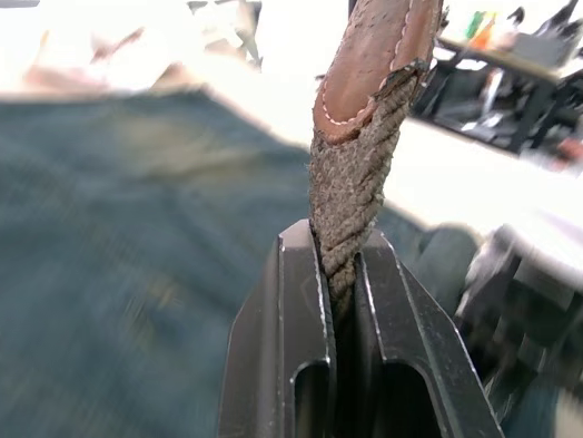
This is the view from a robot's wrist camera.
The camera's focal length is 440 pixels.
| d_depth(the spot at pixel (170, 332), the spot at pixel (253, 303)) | 6.8 inches |
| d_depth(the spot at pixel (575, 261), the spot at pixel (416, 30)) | 3.0 inches |
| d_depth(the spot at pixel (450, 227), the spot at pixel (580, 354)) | 8.2 inches |
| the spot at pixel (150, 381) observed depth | 8.4 inches |
